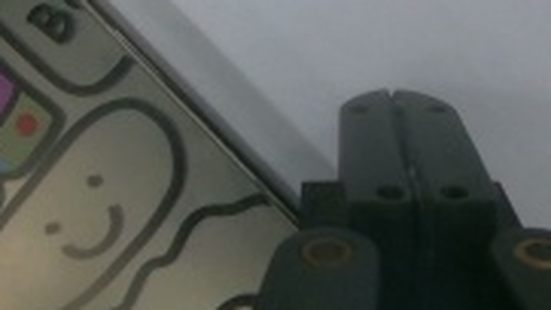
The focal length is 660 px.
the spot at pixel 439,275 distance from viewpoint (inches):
3.0
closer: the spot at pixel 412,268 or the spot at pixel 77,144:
spot at pixel 412,268
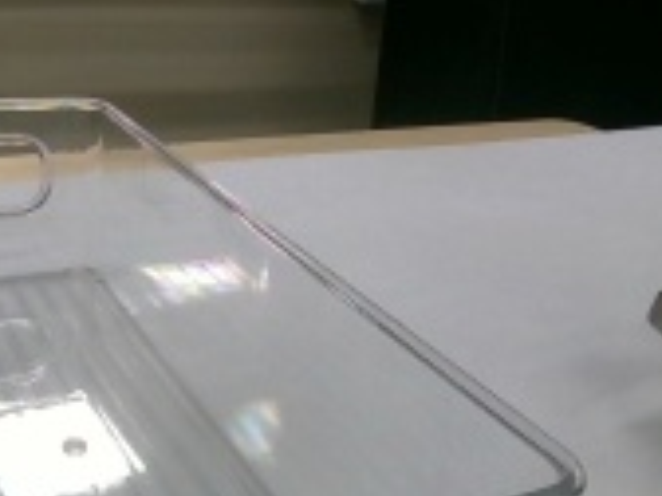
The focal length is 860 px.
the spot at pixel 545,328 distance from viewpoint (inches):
14.6
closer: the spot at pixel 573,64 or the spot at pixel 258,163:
spot at pixel 258,163
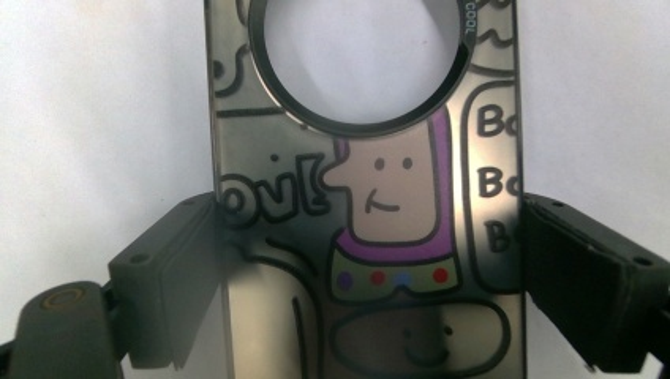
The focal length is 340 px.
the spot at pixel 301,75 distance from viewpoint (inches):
3.7
